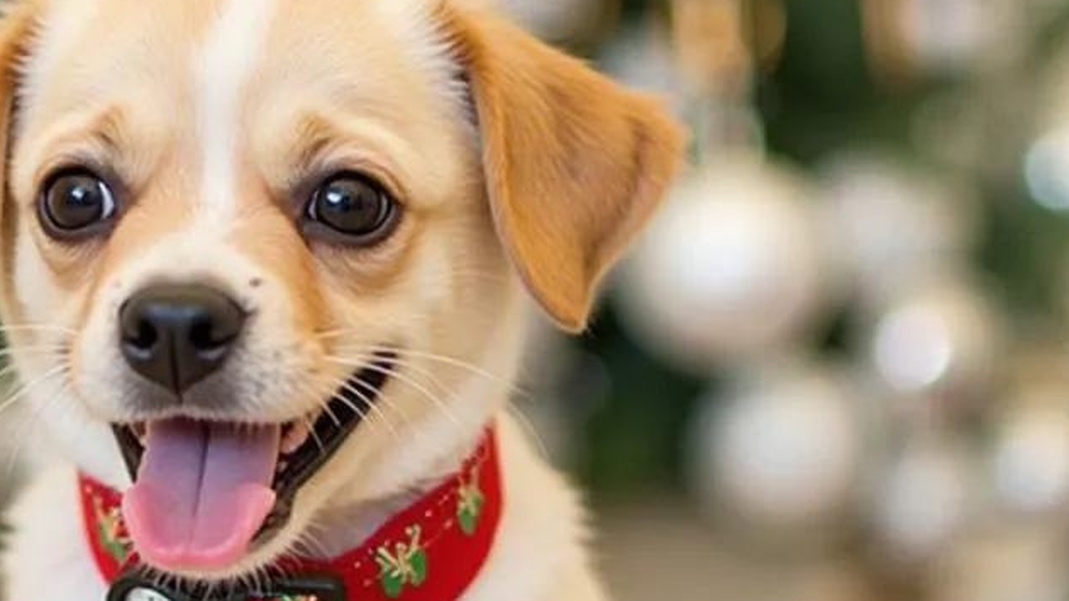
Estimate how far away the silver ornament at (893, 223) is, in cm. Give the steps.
Opposite edges: (823, 228), (972, 228)
Real size ≈ 17.6 cm
Size in the image = 972 - 823 = 149 px
Focal length ≈ 2430 px
Distance from the camera = focal length · real size / size in the image = 2430 · 17.6 / 149 = 287.0 cm
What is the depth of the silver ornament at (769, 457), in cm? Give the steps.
Opposite edges: (694, 449), (863, 449)
Real size ≈ 19.4 cm
Size in the image = 863 - 694 = 169 px
Distance from the camera = focal length · real size / size in the image = 2430 · 19.4 / 169 = 278.9 cm
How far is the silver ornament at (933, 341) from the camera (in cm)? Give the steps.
Opposite edges: (868, 340), (1000, 340)
Real size ≈ 15.5 cm
Size in the image = 1000 - 868 = 132 px
Distance from the camera = focal length · real size / size in the image = 2430 · 15.5 / 132 = 285.3 cm
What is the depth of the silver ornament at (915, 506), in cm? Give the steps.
Opposite edges: (921, 435), (921, 561)
Real size ≈ 14.9 cm
Size in the image = 561 - 435 = 126 px
Distance from the camera = focal length · real size / size in the image = 2430 · 14.9 / 126 = 287.4 cm
